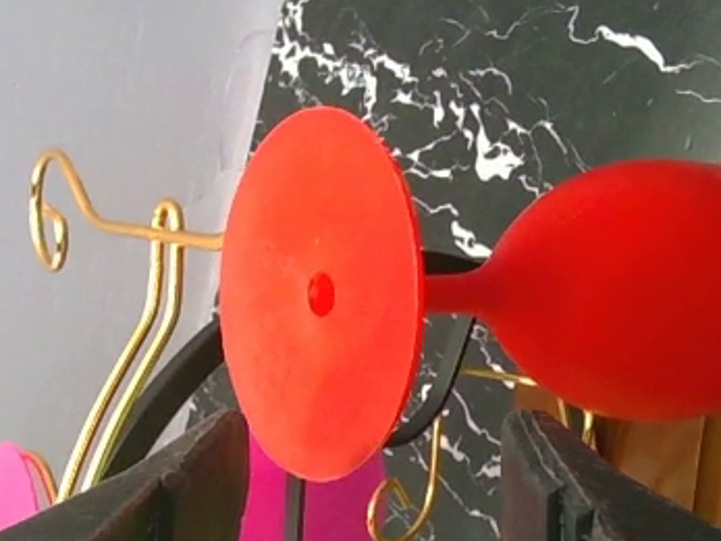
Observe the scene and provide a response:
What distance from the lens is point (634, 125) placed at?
41.4cm

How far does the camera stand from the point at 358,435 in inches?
6.05

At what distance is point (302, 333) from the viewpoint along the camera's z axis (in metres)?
0.174

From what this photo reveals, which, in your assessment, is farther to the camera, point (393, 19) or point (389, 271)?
point (393, 19)

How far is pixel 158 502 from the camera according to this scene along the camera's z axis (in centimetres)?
9.9

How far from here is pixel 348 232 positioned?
0.161 metres

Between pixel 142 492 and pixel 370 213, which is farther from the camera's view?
pixel 370 213

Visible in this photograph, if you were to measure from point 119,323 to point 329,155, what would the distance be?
0.665 metres

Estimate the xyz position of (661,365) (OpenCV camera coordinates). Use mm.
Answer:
(79, 25, 208)

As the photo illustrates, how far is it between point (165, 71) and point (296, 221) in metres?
0.562

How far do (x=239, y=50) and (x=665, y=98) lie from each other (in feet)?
1.378

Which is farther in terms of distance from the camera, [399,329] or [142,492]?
[399,329]

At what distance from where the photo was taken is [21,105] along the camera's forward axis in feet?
2.152

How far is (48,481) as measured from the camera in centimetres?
31.5

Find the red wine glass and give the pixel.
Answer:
(668, 290)

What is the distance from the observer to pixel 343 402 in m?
0.159

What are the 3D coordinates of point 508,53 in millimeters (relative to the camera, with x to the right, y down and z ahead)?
(88, -127, 487)

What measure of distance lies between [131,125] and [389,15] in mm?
251
